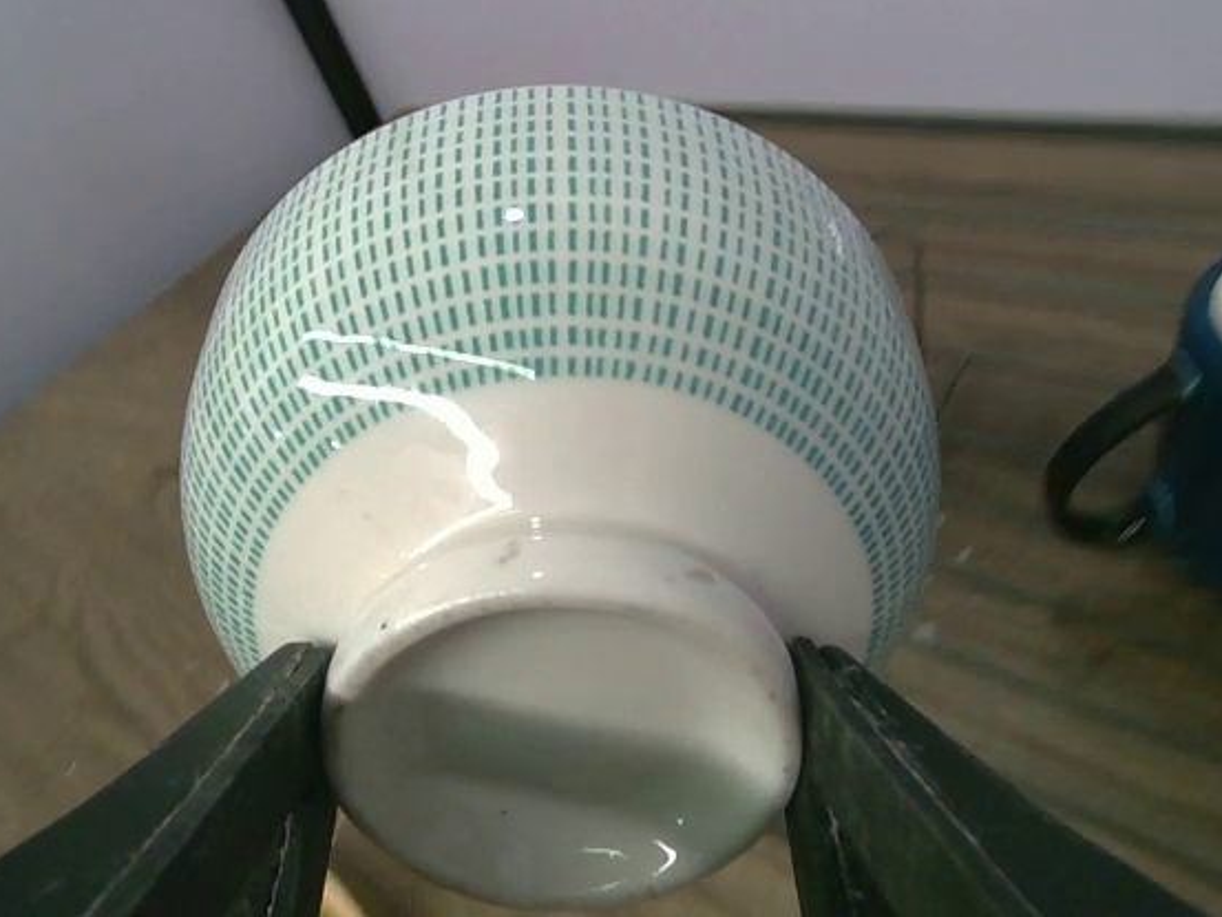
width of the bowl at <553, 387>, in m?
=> around 0.078 meters
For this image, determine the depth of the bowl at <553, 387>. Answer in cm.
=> around 8.3 centimeters
